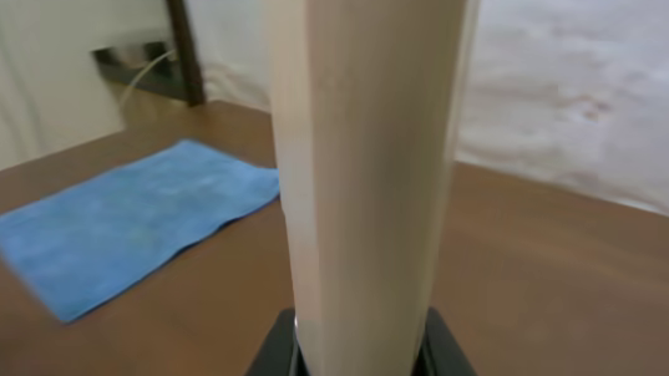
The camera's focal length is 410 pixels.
At what distance from the camera does the spot at 251,290 appear? Use cm.
39.8cm
Could you work out the distance between the spot at 251,290 and the spot at 391,277? Use cm.
35.7cm
Please estimate how far the spot at 457,338 lies from the spot at 21,371. Use cm.
35.8cm
Seen from the camera, which is farther off, the spot at 391,277 or the spot at 287,254?
The spot at 287,254
Need depth of the spot at 457,338 from the camera. Use cm.
32.2cm
depth of the spot at 61,77
Use cm.
140.3cm
Tell me the distance from the viewpoint to the spot at 101,95. Use cm.
147.4cm
Find out if the spot at 21,371 is farther than 70cm from the camera
(Y/N)
N
